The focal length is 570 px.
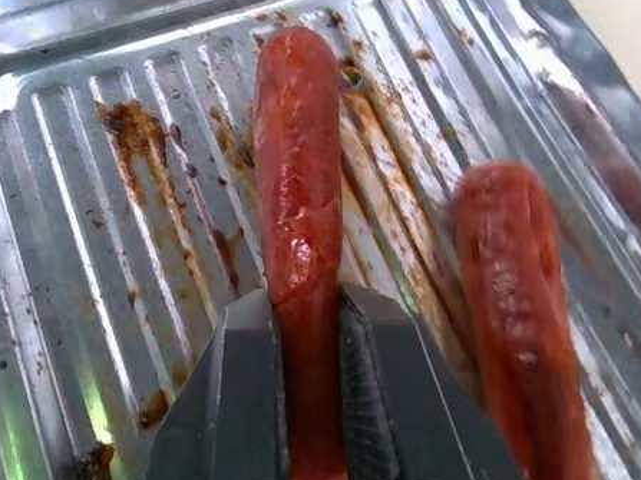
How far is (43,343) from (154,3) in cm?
8.3

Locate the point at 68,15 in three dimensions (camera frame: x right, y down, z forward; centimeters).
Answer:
(-5.8, -5.2, 12.6)

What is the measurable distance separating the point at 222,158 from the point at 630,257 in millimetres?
93

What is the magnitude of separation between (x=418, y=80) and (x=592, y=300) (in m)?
0.065

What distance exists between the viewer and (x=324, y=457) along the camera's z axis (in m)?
0.086

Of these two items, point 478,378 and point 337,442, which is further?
point 478,378

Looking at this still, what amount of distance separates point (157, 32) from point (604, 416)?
13.1 cm

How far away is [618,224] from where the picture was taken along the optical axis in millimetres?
131

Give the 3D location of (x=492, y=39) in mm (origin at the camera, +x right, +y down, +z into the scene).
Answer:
(43, -51, 147)

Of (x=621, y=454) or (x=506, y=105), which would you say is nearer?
(x=621, y=454)

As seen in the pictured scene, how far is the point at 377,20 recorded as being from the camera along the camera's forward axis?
5.78 inches

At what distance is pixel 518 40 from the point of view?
146 millimetres

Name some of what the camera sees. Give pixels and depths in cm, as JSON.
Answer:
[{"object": "red sausage", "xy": [300, 172], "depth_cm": 9.8}]

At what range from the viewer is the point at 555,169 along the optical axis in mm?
136

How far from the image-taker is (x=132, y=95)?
0.130 metres

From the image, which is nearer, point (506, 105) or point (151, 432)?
point (151, 432)

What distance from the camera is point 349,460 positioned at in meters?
0.076

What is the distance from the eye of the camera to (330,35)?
143 millimetres
